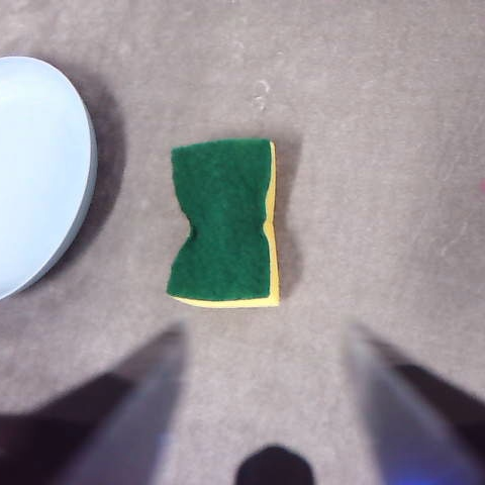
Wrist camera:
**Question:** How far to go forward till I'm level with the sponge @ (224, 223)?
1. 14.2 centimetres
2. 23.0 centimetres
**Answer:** 1. 14.2 centimetres

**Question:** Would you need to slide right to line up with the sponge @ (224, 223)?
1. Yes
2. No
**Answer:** 2. No

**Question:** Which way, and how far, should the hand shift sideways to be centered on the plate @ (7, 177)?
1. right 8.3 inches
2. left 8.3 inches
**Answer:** 2. left 8.3 inches

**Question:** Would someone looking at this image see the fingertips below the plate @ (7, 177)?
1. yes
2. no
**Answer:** 1. yes

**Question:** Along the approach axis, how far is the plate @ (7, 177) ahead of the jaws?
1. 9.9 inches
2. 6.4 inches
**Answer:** 1. 9.9 inches

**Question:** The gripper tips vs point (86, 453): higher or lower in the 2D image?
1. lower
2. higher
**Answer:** 2. higher

